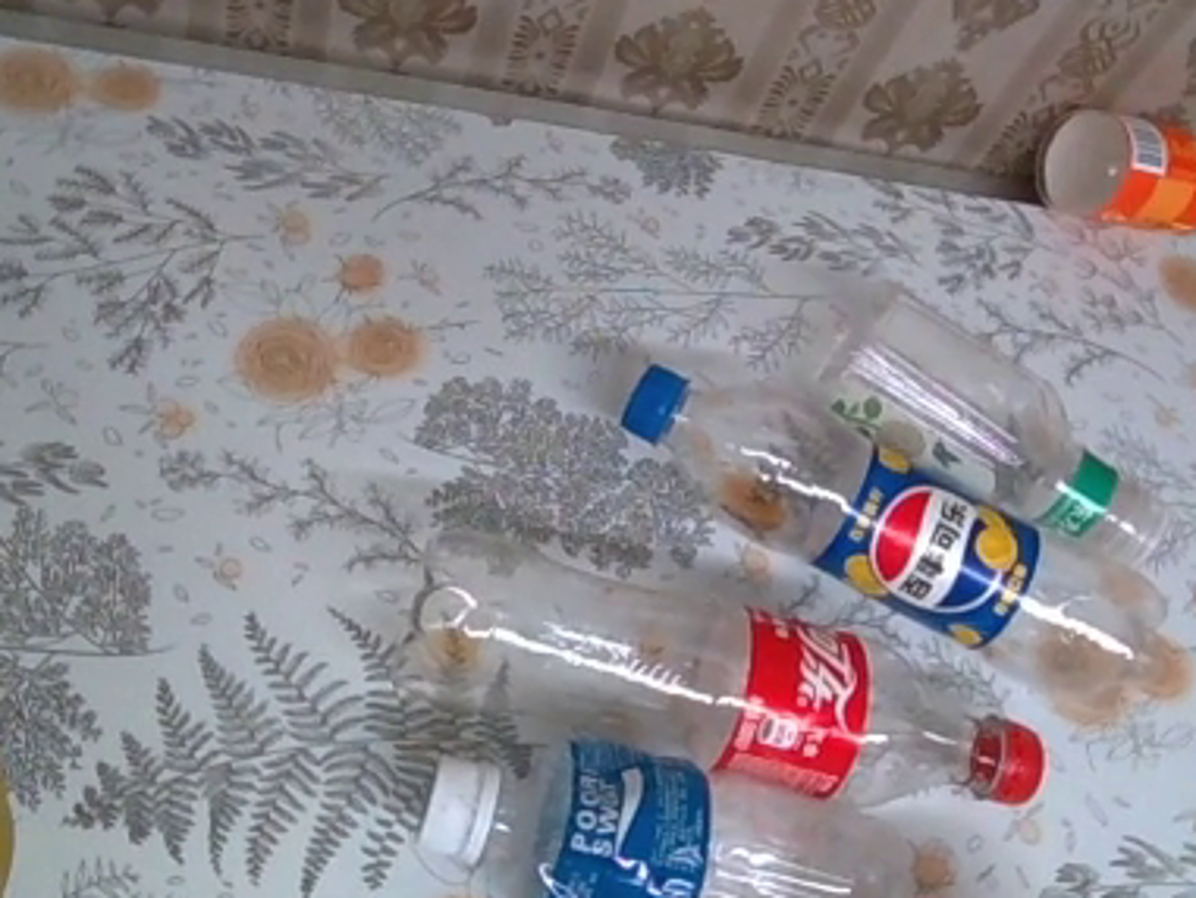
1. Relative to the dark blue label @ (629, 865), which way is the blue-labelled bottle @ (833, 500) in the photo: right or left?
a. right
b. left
a
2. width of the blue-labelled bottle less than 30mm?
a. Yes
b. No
b
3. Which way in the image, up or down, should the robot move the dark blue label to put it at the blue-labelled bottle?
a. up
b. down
a
